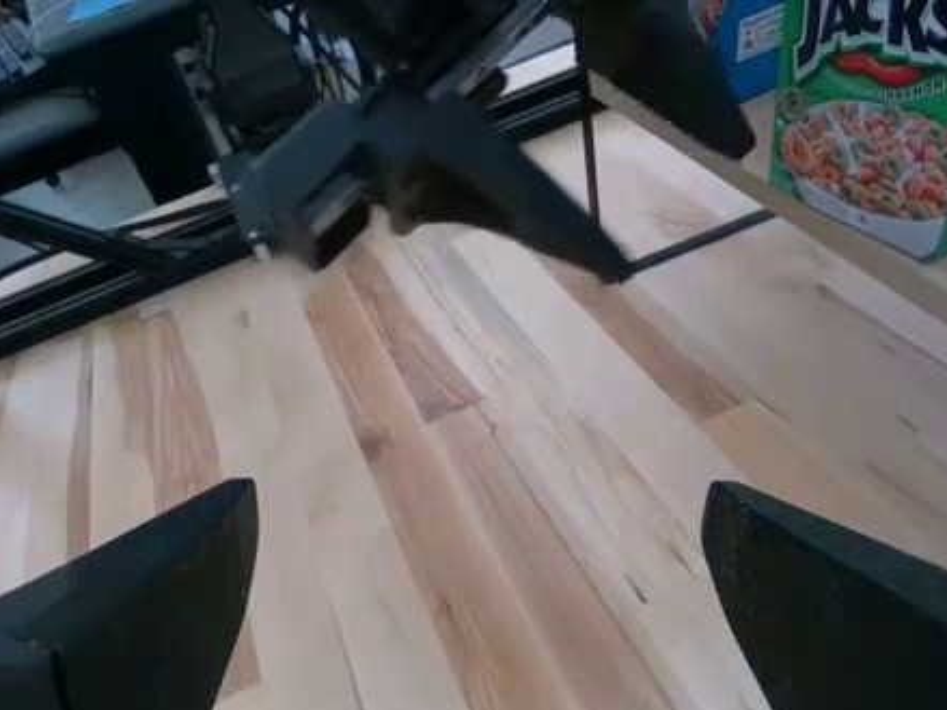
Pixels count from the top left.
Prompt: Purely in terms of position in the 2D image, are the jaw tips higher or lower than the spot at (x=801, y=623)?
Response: higher

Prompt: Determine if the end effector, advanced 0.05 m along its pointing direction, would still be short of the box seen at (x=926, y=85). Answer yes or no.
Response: yes

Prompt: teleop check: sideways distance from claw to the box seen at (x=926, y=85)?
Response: 0.135 m right

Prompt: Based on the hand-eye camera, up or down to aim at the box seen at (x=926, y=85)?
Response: up

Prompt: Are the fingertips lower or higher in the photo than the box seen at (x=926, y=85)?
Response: lower

